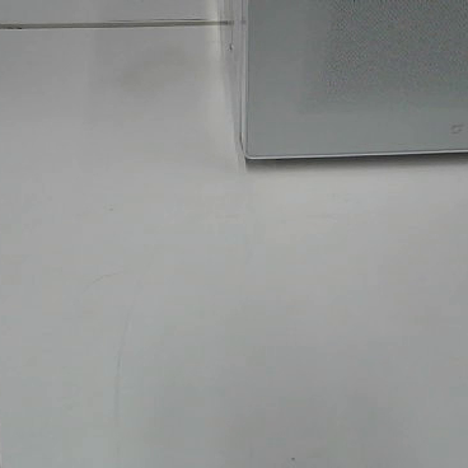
I can touch the microwave at pixel (448, 76) with my fingertips by moving 0.166 meters right, 0.044 meters up and 0.414 meters forward.
